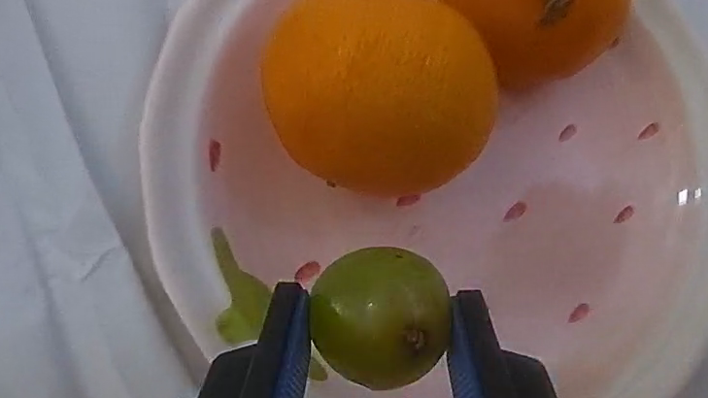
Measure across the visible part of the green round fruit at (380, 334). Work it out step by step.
Actual span ≈ 2.9 cm
Endpoints: (380, 248), (380, 390)
Apparent span = 390 - 248 = 142 px
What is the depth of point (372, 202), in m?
0.188
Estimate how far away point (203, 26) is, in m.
0.169
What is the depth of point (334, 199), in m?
0.186
